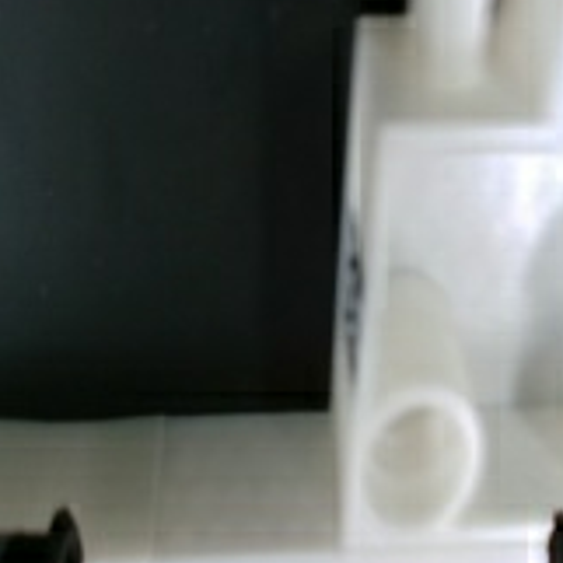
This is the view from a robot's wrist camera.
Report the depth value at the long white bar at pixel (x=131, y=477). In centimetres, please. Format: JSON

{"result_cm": 15.5}

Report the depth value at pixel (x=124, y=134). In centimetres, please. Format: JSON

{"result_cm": 13.4}

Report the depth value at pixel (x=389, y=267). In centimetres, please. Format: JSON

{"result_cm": 14.6}

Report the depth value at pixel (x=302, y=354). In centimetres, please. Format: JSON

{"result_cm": 16.0}

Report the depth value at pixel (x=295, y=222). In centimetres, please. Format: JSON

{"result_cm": 14.4}

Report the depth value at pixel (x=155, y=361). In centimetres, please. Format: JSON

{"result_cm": 15.8}

